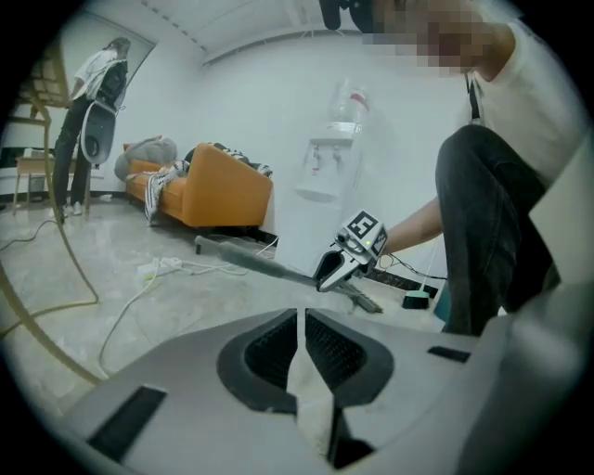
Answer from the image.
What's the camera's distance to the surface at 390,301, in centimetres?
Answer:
Approx. 70.6 cm.
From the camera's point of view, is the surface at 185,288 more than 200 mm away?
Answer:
Yes.
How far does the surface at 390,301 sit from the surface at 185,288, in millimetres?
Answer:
Approx. 1005 mm.
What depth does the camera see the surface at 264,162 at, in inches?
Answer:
Approx. 44.9 in.
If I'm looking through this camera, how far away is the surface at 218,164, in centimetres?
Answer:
Approx. 59.3 cm.
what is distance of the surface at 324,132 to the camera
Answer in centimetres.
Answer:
Approx. 63.6 cm.
